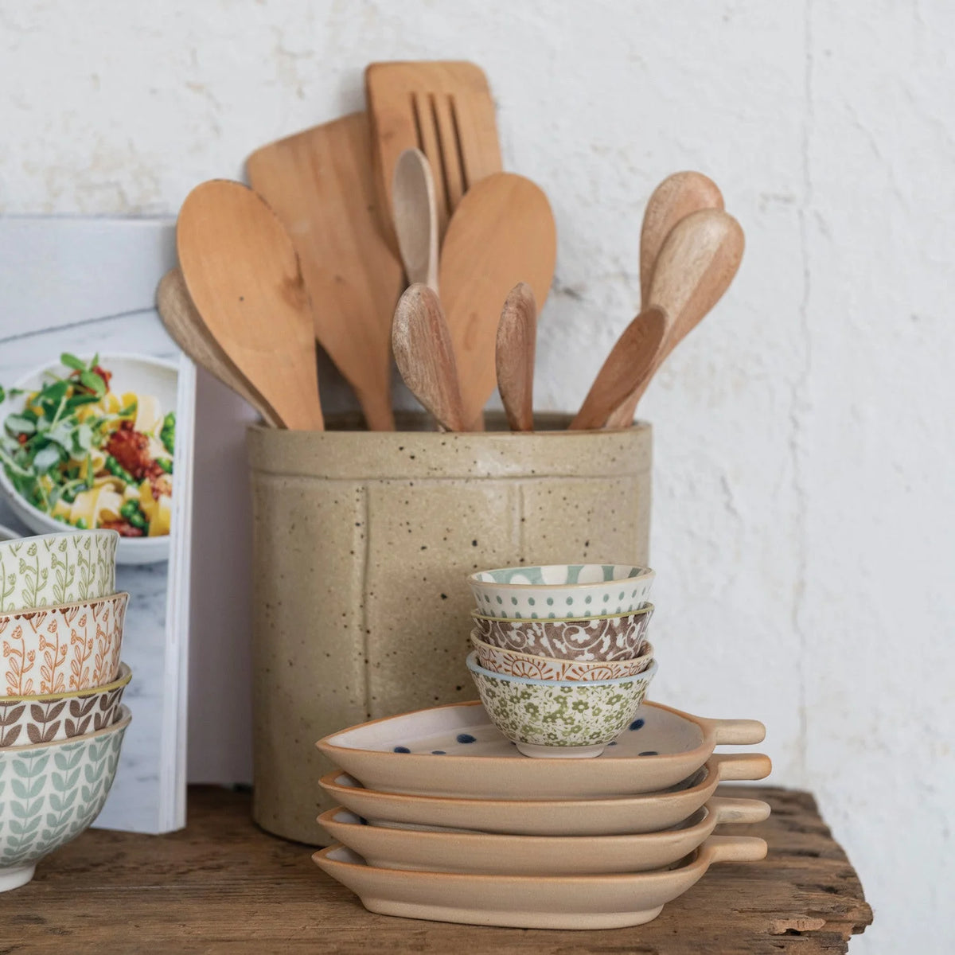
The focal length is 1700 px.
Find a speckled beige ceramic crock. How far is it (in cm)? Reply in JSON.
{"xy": [406, 567], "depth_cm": 73.9}
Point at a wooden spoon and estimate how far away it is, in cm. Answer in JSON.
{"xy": [492, 270], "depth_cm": 81.5}
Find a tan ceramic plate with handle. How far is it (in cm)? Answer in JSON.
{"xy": [533, 889], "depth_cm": 65.7}
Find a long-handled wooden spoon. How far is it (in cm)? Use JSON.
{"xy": [252, 296], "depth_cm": 78.4}
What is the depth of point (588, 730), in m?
0.68
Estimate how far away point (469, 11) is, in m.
0.84
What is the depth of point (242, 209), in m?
0.79
